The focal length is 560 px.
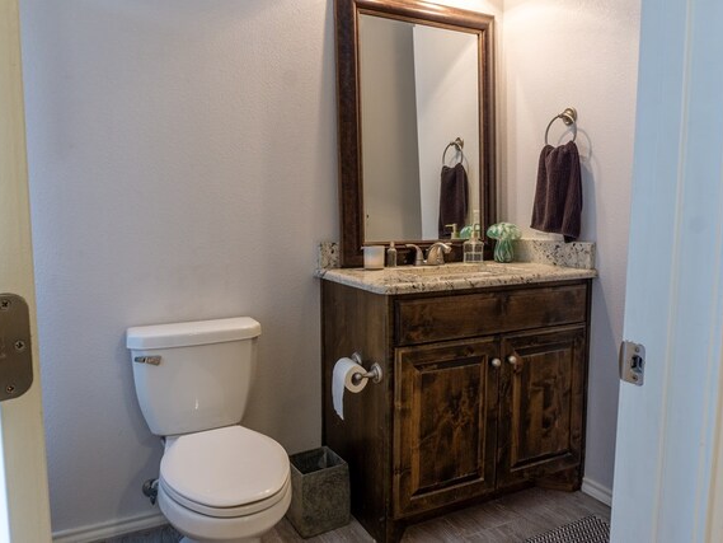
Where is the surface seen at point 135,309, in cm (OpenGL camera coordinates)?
(-81, -14, -202)

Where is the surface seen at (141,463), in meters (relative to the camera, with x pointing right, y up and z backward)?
(-0.81, -0.71, -2.08)

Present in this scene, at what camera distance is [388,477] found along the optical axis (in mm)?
1921

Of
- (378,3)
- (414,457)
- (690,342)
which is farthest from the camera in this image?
(378,3)

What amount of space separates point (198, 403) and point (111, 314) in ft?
1.45

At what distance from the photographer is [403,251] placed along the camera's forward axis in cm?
242

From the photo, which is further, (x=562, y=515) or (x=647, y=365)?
(x=562, y=515)

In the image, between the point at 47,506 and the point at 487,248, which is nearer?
the point at 47,506

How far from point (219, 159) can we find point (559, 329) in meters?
1.47

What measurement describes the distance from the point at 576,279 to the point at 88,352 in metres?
1.83

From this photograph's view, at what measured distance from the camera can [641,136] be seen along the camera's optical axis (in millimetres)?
664

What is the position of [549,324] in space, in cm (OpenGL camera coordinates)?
(73, -21, -220)

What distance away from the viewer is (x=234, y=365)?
2012 millimetres

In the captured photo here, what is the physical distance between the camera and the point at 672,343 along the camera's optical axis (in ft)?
2.11

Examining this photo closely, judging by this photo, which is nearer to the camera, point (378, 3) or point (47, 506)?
point (47, 506)

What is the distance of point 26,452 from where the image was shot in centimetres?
49

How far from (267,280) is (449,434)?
2.95ft

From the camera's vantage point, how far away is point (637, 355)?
683 mm

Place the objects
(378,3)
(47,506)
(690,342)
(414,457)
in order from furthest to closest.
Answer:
(378,3)
(414,457)
(690,342)
(47,506)

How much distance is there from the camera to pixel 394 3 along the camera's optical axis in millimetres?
2332

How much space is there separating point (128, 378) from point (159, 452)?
1.02 feet

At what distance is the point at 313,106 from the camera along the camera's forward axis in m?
2.25

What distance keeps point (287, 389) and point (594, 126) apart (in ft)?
5.30
